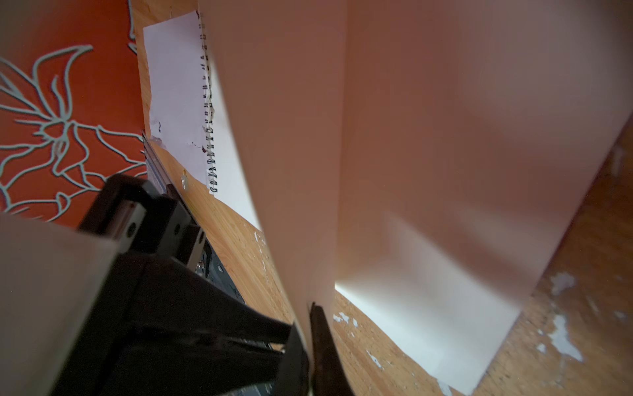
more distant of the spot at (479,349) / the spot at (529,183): the spot at (479,349)
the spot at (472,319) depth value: 10.7 cm
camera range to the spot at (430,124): 10.4 cm
